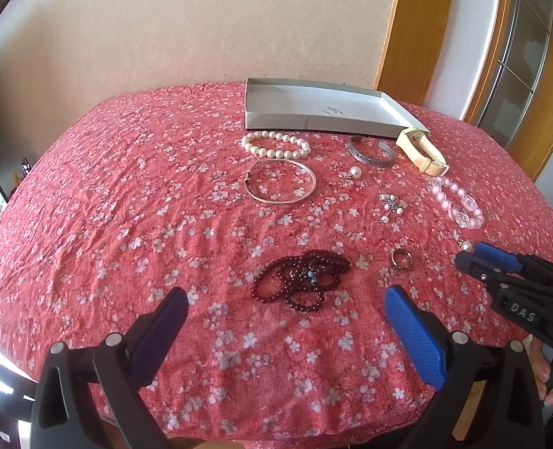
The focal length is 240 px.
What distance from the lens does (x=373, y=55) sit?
431 millimetres

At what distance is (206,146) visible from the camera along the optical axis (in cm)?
27.6

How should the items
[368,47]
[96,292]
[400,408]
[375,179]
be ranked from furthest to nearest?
[368,47] → [375,179] → [96,292] → [400,408]

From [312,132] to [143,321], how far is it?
1.011 ft

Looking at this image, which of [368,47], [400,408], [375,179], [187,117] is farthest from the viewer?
[368,47]

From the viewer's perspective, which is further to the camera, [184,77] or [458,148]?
[184,77]

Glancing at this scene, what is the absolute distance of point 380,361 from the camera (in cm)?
12.8

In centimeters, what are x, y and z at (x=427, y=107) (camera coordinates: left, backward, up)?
(-43.9, -52.8, 34.3)

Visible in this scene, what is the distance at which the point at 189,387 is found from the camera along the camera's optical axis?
0.112 metres

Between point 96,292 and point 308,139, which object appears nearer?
point 96,292

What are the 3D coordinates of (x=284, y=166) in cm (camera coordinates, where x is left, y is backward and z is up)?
(-0.9, -25.5, 6.4)

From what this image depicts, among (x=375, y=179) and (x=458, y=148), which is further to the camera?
(x=458, y=148)

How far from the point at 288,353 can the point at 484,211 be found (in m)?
0.315

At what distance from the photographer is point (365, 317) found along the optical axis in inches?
5.87

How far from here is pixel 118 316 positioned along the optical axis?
0.444ft

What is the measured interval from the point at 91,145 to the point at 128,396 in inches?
15.80

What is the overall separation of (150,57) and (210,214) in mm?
498

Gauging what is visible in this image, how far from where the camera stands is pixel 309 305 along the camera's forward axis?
15.2 centimetres

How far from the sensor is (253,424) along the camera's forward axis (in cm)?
10.1

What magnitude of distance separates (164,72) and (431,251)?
62.3 centimetres

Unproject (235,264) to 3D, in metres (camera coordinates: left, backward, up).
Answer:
(0.031, -0.173, -0.030)

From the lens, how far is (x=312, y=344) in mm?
136

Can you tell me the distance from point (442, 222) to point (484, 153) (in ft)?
1.224
